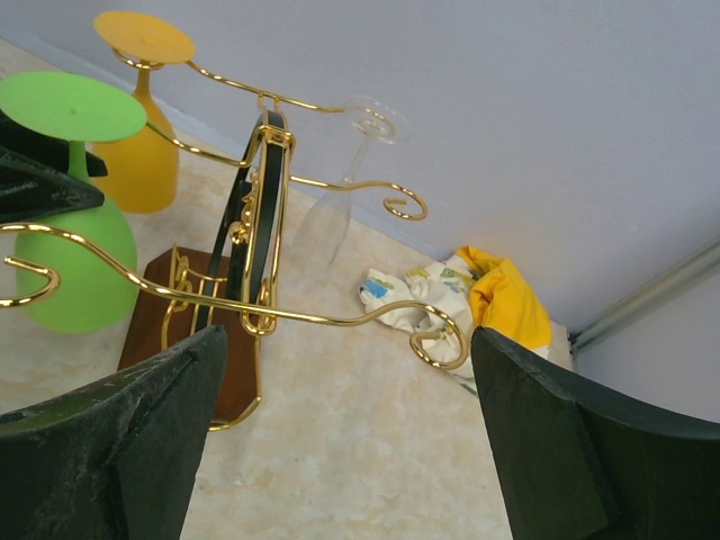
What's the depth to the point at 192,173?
63.9 centimetres
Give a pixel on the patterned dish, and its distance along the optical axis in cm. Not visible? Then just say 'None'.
None
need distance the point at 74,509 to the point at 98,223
27.8 centimetres
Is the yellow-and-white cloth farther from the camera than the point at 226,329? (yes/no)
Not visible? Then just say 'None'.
yes
